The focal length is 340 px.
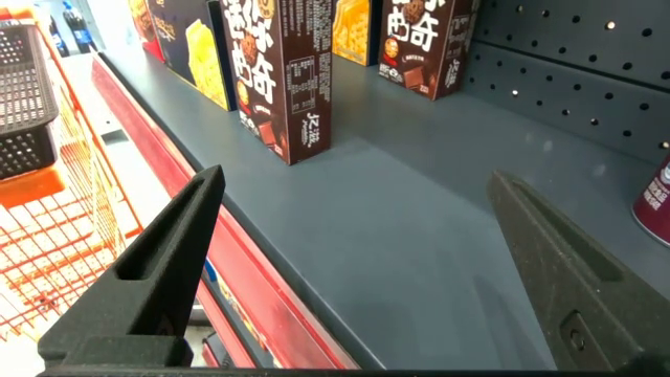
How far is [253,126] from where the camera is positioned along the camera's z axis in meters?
0.328

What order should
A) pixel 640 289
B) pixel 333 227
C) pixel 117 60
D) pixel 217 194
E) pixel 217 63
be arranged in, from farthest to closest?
pixel 117 60 → pixel 217 63 → pixel 333 227 → pixel 217 194 → pixel 640 289

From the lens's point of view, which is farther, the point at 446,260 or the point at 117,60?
the point at 117,60

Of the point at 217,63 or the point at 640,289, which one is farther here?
the point at 217,63

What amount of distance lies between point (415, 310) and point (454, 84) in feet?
1.023

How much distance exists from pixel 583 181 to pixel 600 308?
0.884ft

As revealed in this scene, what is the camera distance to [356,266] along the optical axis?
8.89 inches

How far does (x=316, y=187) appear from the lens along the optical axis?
0.284 meters

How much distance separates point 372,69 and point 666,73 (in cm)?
30.1

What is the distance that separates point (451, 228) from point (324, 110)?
14.0 cm

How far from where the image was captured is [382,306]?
20.5 cm

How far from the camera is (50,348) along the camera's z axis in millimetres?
61

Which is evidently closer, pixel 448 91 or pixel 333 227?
pixel 333 227

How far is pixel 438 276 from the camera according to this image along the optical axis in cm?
22.0

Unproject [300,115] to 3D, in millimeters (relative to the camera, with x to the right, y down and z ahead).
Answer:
(-26, -59, 278)

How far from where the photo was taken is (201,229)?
0.101 meters

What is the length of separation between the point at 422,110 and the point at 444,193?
13.9cm

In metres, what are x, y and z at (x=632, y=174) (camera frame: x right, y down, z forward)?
(0.260, -0.012, 0.293)

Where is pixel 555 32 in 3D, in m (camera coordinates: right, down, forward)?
(0.220, -0.154, 0.335)

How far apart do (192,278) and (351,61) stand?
1.490ft

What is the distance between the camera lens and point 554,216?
9.5 centimetres

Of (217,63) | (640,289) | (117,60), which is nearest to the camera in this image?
(640,289)

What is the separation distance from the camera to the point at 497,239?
9.55 inches
